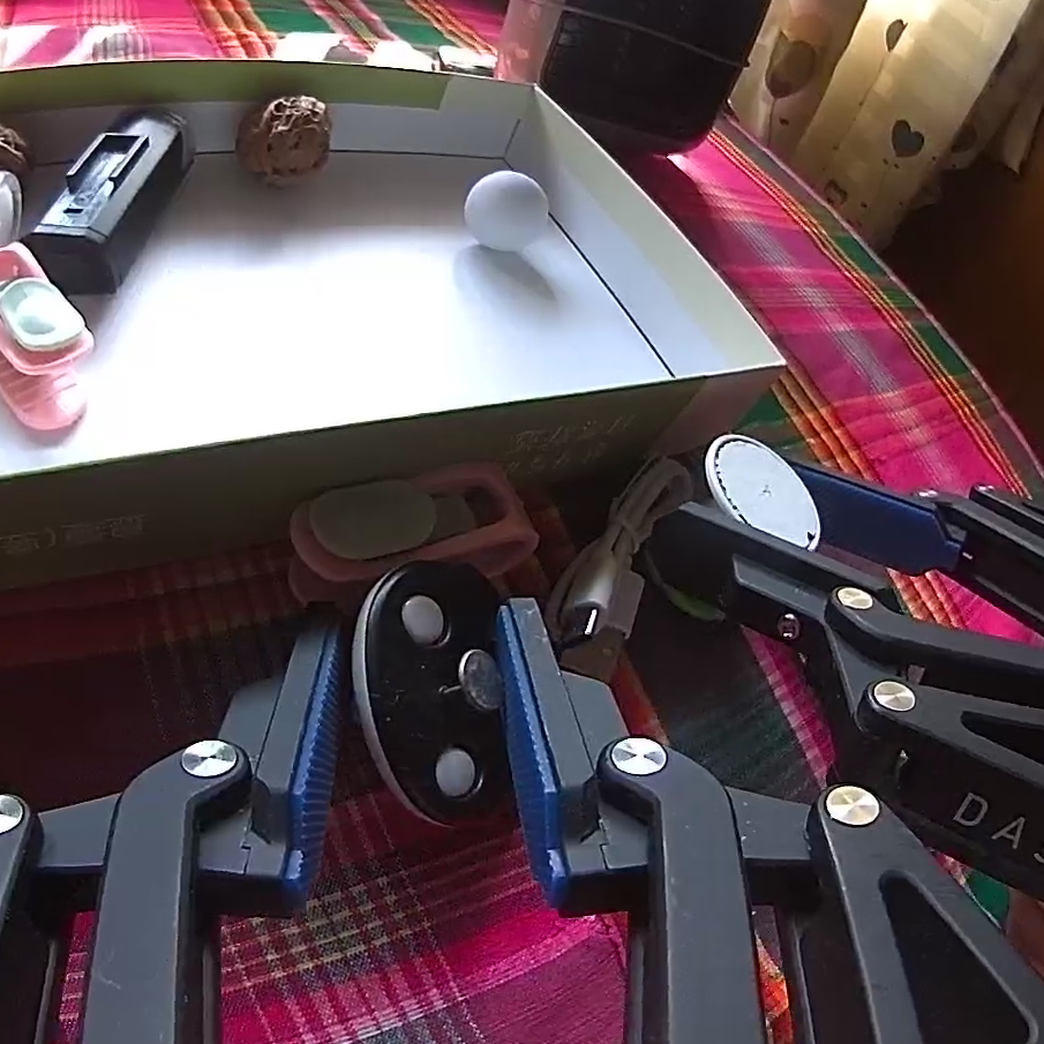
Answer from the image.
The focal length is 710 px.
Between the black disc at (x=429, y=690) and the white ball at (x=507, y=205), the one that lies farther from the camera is the white ball.
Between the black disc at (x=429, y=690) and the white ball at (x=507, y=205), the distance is 6.0 inches.
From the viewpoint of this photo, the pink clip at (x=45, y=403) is 5.4 inches away.
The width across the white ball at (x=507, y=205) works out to 1.0 inches.
